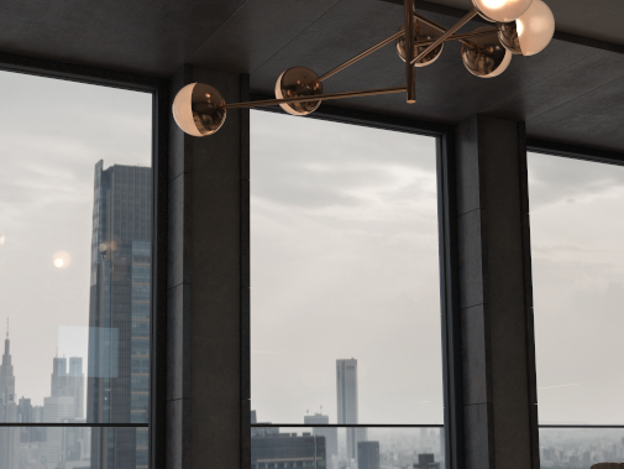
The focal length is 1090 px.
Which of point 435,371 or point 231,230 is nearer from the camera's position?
point 231,230

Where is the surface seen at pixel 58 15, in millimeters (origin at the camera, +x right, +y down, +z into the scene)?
(-1213, -1045, 5388)

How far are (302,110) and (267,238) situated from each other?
81.8 inches

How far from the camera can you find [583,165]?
24.8 ft

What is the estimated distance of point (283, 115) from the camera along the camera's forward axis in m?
6.55

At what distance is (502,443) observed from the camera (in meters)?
6.47

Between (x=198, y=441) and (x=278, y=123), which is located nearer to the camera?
(x=198, y=441)

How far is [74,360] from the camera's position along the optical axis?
571 centimetres

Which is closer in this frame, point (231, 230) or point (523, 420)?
point (231, 230)

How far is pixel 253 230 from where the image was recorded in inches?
249

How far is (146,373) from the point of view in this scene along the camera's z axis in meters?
5.86

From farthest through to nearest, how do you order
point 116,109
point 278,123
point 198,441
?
1. point 278,123
2. point 116,109
3. point 198,441

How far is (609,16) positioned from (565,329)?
7.93ft

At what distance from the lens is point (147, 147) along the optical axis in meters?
6.13

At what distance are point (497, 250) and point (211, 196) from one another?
189 centimetres

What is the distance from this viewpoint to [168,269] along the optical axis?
5.96 metres

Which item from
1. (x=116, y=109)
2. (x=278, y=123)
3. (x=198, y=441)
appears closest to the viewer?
(x=198, y=441)

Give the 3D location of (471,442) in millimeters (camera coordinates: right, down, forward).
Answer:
(971, 1264, 6547)

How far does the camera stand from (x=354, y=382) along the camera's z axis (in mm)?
6408

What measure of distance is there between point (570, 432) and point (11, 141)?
3.92 m

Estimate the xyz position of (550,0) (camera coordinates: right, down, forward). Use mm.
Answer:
(1161, -1132, 5333)

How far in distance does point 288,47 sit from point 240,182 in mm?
780

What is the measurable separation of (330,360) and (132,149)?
64.9 inches
